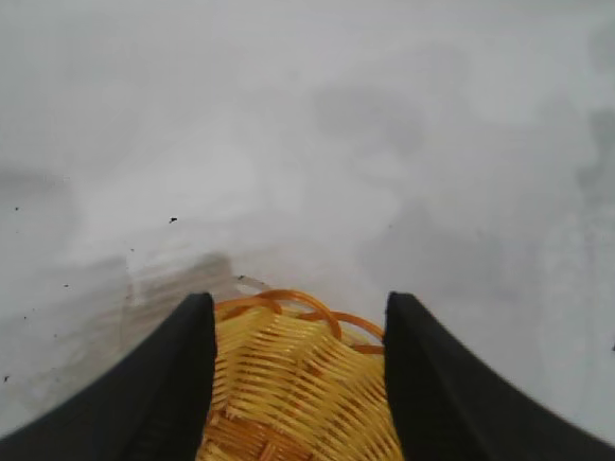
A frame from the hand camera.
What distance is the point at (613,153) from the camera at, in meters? 0.353 m or so.
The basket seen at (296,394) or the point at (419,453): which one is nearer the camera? It's the point at (419,453).
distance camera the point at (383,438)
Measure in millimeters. The camera is 243 mm from the point at (383,438).
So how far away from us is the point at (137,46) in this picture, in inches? Around 9.4 in.
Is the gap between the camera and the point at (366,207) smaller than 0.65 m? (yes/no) yes
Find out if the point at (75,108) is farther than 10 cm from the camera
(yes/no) yes
